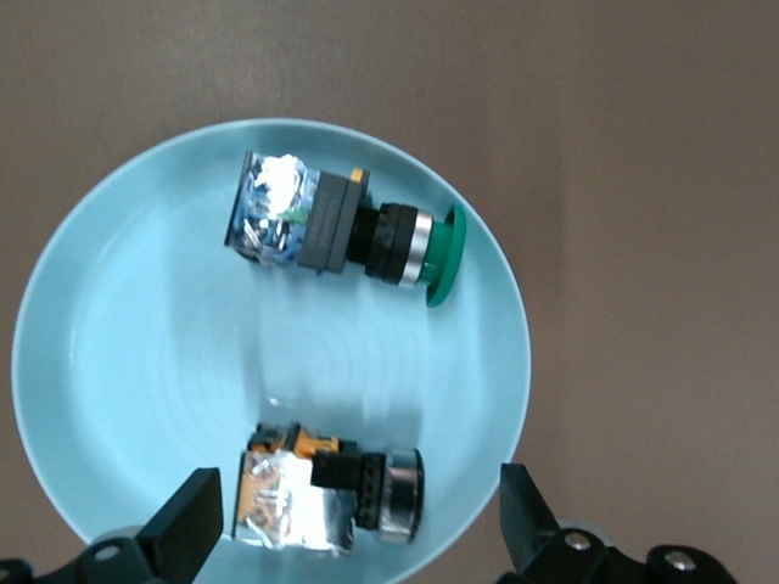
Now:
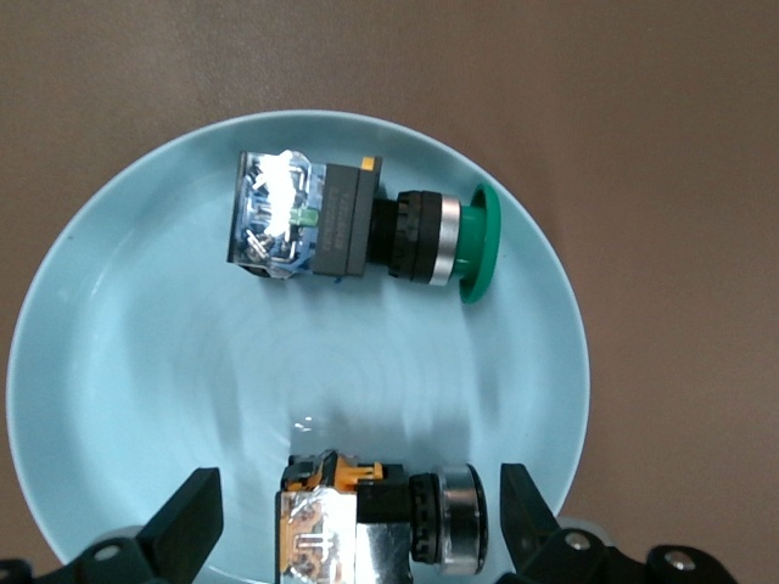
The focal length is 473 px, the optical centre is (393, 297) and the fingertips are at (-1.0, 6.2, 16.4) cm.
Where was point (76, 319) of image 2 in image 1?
[83, 279]
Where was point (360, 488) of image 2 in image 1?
[317, 457]
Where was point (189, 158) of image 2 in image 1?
[201, 150]
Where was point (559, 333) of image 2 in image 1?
[508, 343]
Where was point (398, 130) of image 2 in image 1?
[388, 149]
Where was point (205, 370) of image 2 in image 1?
[193, 339]
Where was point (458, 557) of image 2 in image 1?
[394, 526]
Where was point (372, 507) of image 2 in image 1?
[325, 474]
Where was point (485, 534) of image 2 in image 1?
[420, 510]
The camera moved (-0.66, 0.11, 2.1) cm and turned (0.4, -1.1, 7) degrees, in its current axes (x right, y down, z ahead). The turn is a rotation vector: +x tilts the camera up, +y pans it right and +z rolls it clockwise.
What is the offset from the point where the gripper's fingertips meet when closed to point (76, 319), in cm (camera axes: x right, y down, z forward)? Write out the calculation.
Match in image 1: (83, 279)
Lens distortion: small
With the camera's turn undone = (83, 279) rotated by (-0.4, 1.1, -7) degrees = (96, 319)
Shift in x = 96 − 76 = 20 px
Pixels from centre = 96 − 393 = -297 px
Depth = (focal length × move right − pixels from centre × move ahead) ÷ shift = (473 × (-0.66) − (-297) × 2.1) ÷ 20 = (-312.18 − (-623.7)) ÷ 20 = 311.52 ÷ 20 = 15.6 cm
Right of the camera = (x − centre x) × depth ÷ focal length = (76 − 393) × 15.6 ÷ 473 = -10.5 cm
Down from the camera = (y − centre y) × depth ÷ focal length = (319 − 297) × 15.6 ÷ 473 = 0.7 cm
Offset = (right, down, depth) − fingertips = (-10.5, 0.7, 15.6) − (-1.0, 6.2, 16.4) = (-9.5, -5.5, -0.8) cm
Between the fingers? no
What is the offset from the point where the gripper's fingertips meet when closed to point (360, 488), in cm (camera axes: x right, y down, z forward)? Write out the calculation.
Match in image 1: (317, 457)
Lens distortion: small
With the camera's turn undone = (317, 457) rotated by (-0.4, 1.1, -7) degrees = (346, 468)
Shift in y = 468 − 488 = -20 px
Pixels from centre = 468 − 297 = 171 px
Depth = (focal length × move down − pixels from centre × move ahead) ÷ shift = (473 × 0.11 − 171 × 2.1) ÷ (-20) = (52.03 − 359.1) ÷ (-20) = -307.07 ÷ (-20) = 15.4 cm
Right of the camera = (x − centre x) × depth ÷ focal length = (360 − 393) × 15.4 ÷ 473 = -1.1 cm
Down from the camera = (y − centre y) × depth ÷ focal length = (488 − 297) × 15.4 ÷ 473 = 6.2 cm
Offset = (right, down, depth) − fingertips = (-1.1, 6.2, 15.4) − (-1.0, 6.2, 16.4) = (-0.1, 0.0, -1.0) cm
Between the fingers? yes
